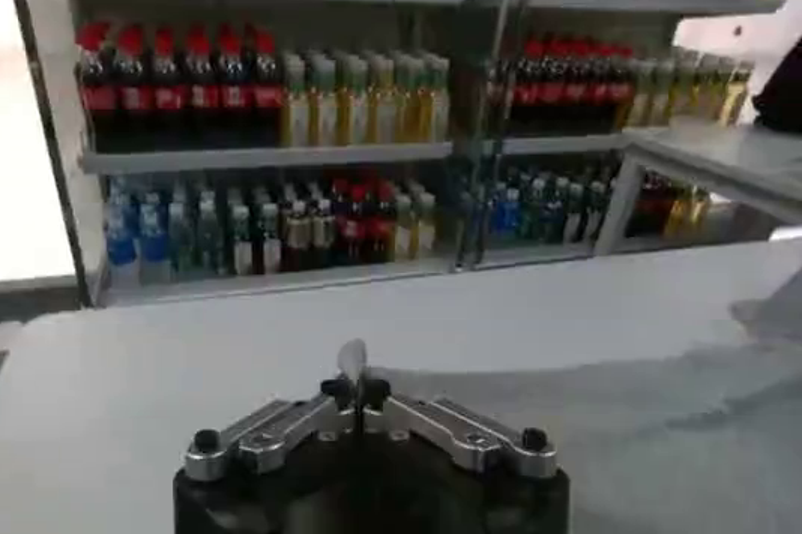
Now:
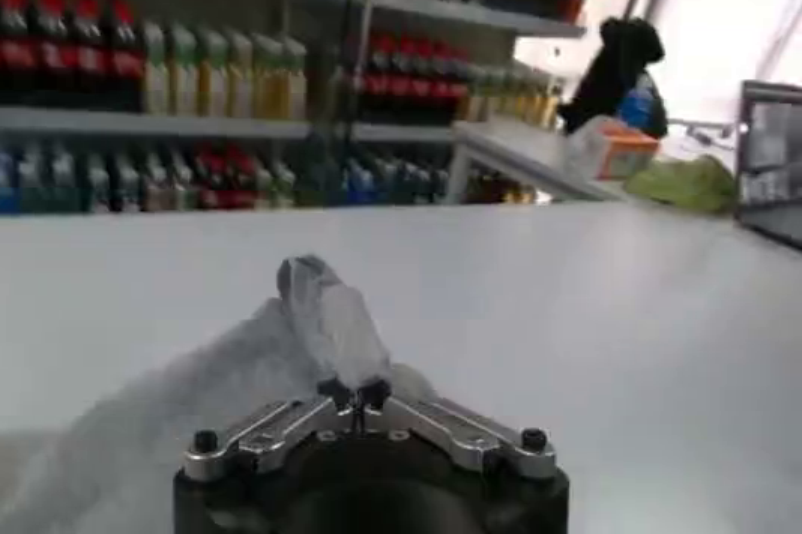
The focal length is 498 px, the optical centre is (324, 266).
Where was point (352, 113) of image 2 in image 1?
[501, 129]
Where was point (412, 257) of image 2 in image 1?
[679, 331]
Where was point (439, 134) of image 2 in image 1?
[600, 142]
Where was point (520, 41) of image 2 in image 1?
[688, 23]
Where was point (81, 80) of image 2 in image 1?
[226, 119]
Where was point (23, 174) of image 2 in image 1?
[172, 215]
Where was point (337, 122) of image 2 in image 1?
[484, 140]
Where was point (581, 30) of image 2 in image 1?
[778, 2]
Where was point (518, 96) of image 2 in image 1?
[692, 89]
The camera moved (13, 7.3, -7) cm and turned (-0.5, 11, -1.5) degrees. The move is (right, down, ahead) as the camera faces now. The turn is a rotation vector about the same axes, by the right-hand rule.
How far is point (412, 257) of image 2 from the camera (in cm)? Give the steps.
Same point in image 1: (679, 331)
Lens distortion: small
Without the rotation = (679, 331) rotated by (0.5, -11, 1.5) degrees = (549, 327)
Parallax in x = 549 − 412 = 137 px
Pixels from centre = 549 − 324 = 225 px
Depth = (focal length × move right − pixels from centre × move ahead) / parallax = (498 × 13 − 225 × (-7)) / 137 = (6474 − (-1575)) / 137 = 8049 / 137 = 58.8 cm
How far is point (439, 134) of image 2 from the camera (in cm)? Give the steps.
Same point in image 1: (600, 142)
Lens distortion: small
Without the rotation = (600, 142) rotated by (0.5, -11, 1.5) degrees = (489, 153)
Parallax in x = 489 − 439 = 50 px
Pixels from centre = 489 − 324 = 165 px
Depth = (focal length × move right − pixels from centre × move ahead) / parallax = (498 × 13 − 165 × (-7)) / 50 = (6474 − (-1155)) / 50 = 7629 / 50 = 152.6 cm
